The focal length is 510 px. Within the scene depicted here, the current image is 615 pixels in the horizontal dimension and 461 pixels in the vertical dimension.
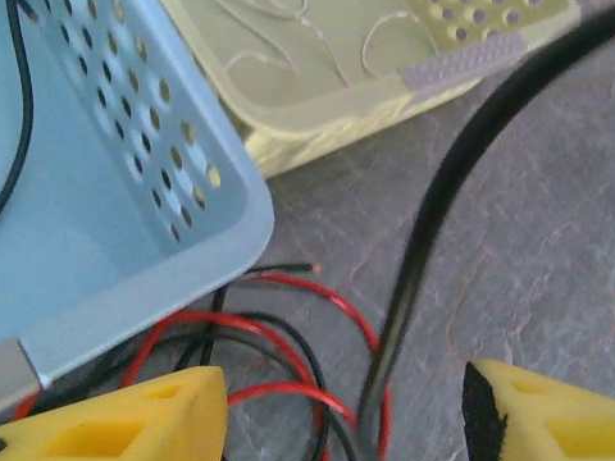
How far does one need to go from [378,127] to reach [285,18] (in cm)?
8.0

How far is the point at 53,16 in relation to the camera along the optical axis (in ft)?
0.638

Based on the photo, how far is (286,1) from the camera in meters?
0.273

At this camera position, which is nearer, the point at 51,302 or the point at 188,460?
the point at 188,460

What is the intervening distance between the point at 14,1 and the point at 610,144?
382mm

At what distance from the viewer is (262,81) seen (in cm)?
24.7

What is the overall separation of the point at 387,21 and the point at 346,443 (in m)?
0.237

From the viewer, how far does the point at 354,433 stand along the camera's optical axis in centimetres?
20.8

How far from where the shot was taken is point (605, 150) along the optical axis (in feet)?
1.172

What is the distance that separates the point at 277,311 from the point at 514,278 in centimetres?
14.1

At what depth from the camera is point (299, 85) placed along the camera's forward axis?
0.256 m

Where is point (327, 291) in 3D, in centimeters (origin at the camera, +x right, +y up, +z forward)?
(0.9, -2.6, 22.2)

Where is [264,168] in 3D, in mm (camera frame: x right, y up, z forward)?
(-17, 25, 201)

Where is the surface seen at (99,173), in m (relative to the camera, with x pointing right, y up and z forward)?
(-0.081, 0.022, 0.200)

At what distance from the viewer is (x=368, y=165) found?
26.0 cm

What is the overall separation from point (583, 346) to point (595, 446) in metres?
0.240

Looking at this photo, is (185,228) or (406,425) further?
(406,425)

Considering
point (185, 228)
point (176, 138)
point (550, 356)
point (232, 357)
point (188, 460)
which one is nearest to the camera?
point (188, 460)

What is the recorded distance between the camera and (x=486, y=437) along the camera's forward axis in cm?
8.0

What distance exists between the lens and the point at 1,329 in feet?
0.562

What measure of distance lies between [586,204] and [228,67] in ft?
0.810

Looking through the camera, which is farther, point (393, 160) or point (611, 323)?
point (611, 323)

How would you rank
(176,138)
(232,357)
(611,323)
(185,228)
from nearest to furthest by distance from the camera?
1. (176,138)
2. (185,228)
3. (232,357)
4. (611,323)
